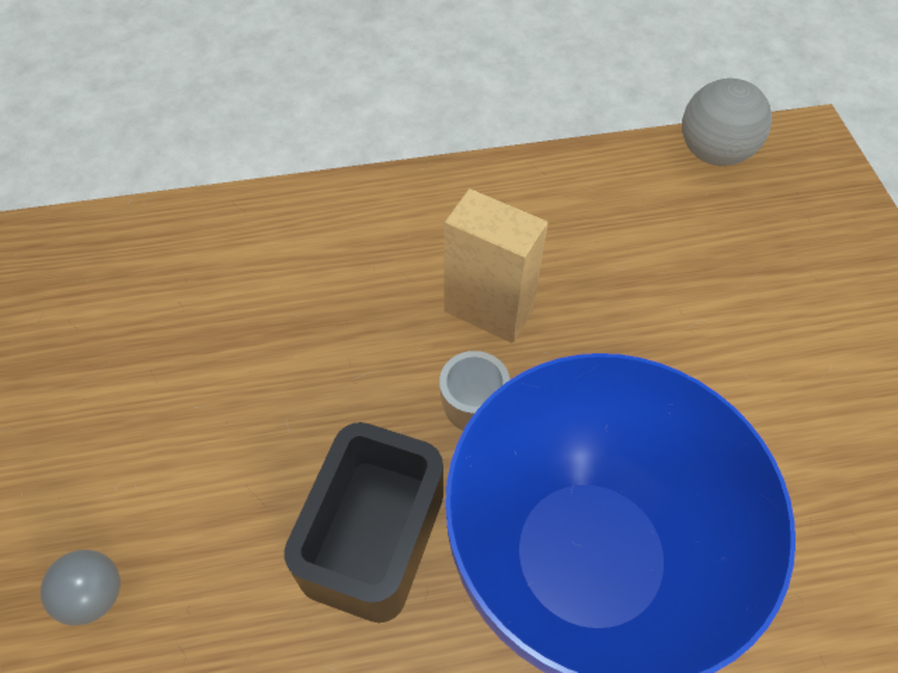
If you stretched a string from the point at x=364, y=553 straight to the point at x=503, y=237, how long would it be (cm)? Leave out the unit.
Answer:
17.4
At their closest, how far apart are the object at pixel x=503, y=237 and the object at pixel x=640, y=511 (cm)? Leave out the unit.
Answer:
5.7
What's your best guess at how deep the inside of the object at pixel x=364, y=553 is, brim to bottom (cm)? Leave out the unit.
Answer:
3.4
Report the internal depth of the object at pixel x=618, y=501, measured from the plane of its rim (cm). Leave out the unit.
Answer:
7.4
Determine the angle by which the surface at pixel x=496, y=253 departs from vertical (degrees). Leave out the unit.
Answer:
1
